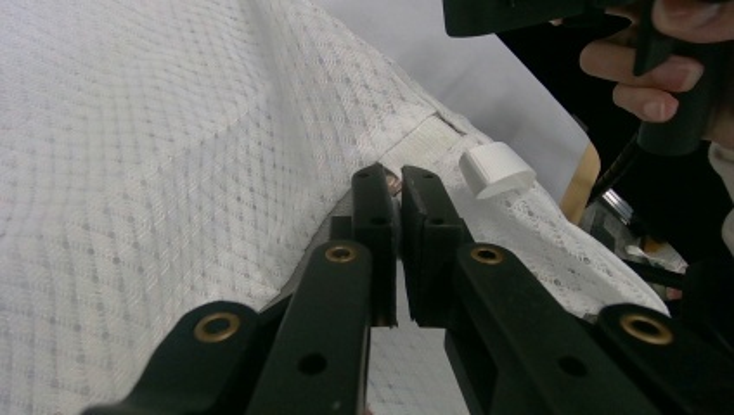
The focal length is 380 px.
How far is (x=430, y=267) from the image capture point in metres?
0.09

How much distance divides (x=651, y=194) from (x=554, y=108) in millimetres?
1411

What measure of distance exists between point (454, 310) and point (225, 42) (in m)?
0.17

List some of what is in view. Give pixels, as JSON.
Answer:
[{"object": "small white tag", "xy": [495, 170]}]

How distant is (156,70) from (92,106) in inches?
1.25

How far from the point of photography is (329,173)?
145mm

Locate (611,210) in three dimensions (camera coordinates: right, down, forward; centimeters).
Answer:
(107.8, 1.0, 164.4)

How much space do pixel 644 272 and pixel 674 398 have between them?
155.7 cm

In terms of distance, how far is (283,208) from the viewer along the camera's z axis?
0.16m

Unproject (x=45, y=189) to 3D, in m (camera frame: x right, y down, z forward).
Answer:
(-0.115, -0.007, 0.133)

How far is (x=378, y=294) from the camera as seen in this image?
88 millimetres

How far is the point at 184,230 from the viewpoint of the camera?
5.76 inches

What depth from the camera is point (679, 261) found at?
1.42m

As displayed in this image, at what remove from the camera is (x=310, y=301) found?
0.06 metres

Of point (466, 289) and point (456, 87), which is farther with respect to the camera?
point (456, 87)

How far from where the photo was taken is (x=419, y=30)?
281 millimetres

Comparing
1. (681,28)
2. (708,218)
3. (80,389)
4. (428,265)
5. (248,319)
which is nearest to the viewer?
(248,319)

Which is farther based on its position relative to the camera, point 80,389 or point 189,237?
point 189,237
